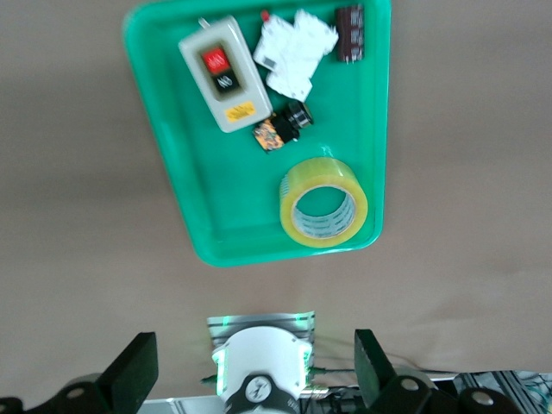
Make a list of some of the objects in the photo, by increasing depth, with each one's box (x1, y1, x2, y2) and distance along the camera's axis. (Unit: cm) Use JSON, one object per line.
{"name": "dark brown capacitor", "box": [336, 4, 364, 63], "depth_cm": 32.5}
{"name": "white plastic part", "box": [254, 9, 338, 102], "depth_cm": 33.0}
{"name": "white plastic part", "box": [179, 16, 273, 132], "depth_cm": 34.3}
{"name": "green plastic tray", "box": [123, 0, 391, 267], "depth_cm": 44.7}
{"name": "yellow tape roll", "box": [280, 157, 368, 248], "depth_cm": 44.8}

